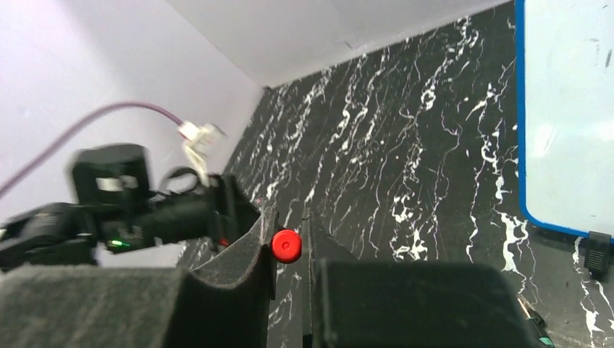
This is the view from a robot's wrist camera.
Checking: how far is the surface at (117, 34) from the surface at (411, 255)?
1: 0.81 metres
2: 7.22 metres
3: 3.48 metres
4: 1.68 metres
1
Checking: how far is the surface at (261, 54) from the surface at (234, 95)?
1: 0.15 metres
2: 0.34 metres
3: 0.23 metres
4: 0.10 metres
1
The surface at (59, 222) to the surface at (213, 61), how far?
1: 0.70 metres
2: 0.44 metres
1
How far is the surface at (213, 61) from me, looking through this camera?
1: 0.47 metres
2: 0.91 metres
2
